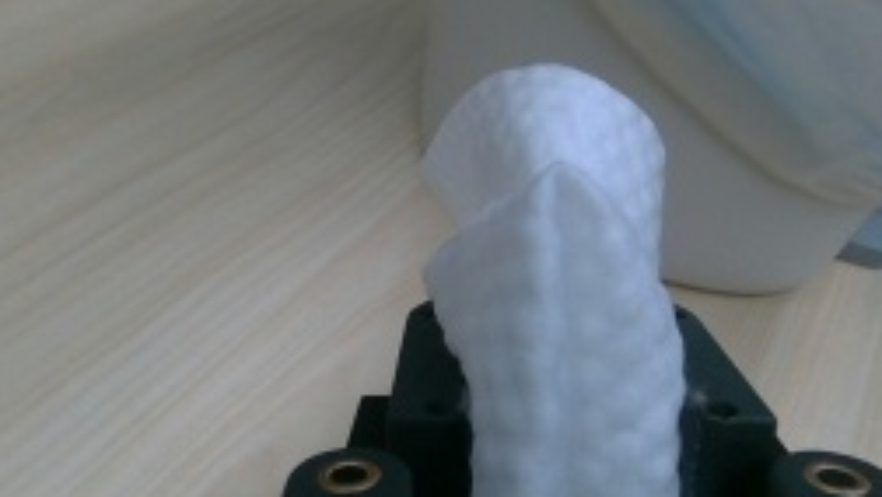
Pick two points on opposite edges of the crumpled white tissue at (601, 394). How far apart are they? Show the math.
Physical span ~ 2.2 cm
Opposite edges: (472, 408), (684, 386)
Span in pixels = sqrt((684 - 472)**2 + (408 - 386)**2) = 213 px
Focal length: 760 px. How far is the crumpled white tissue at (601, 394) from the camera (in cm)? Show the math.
Distance from the camera = focal length * physical span / span in pixels = 760 * 2.2 / 213 = 7.8 cm
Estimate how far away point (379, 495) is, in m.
0.070
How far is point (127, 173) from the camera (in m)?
0.276
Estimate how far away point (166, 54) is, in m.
0.327
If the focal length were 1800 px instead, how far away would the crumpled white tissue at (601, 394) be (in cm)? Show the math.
Distance from the camera = focal length * physical span / span in pixels = 1800 * 2.2 / 213 = 18.6 cm
